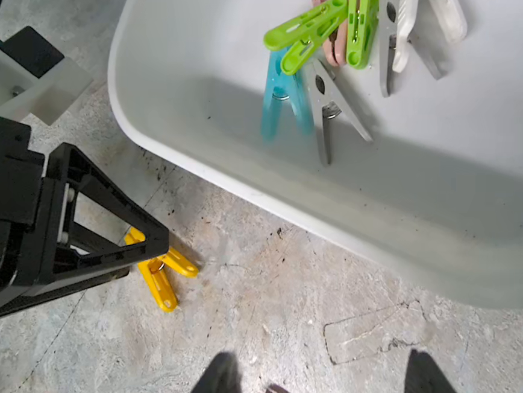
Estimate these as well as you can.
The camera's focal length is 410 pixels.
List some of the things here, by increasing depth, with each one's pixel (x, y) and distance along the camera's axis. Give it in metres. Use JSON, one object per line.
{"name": "gray clothespin", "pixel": [327, 101], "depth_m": 0.226}
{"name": "blue clothespin", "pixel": [281, 87], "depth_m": 0.239}

